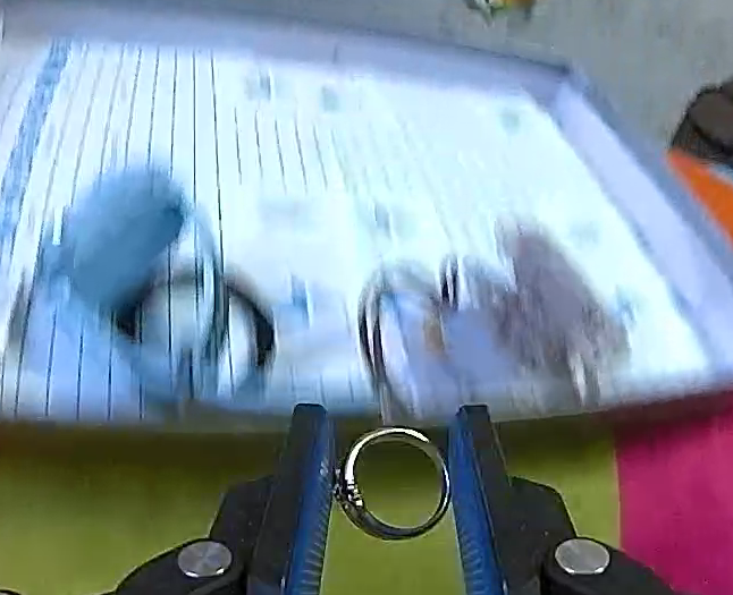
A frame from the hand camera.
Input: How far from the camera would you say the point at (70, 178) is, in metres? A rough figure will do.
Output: ~0.26 m
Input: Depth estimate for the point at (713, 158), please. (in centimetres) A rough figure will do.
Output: ~125 cm
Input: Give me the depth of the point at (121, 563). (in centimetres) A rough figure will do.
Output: ~19 cm
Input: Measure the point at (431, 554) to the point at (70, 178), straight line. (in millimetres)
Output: ~197 mm
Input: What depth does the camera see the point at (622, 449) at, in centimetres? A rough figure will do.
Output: ~25 cm
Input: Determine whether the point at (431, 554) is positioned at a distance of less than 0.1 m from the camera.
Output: nope
